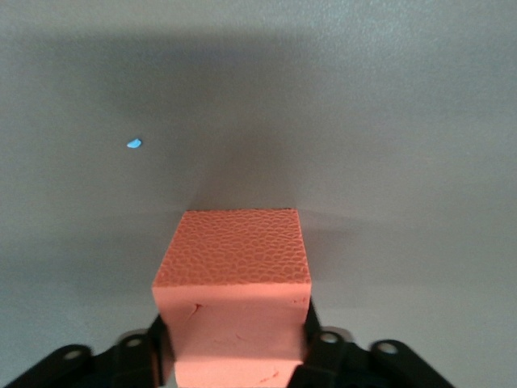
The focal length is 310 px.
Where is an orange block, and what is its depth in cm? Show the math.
Pixel: (232, 283)
Endpoints: (154, 298), (308, 298)
Span in the image = 308 − 154 = 154 px
Physical span ≈ 5.9 cm
Depth = focal length × physical span / span in the image = 310 × 5.9 / 154 = 11.9 cm
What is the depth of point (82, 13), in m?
0.130
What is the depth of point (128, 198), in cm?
16.9
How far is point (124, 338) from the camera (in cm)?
11.4
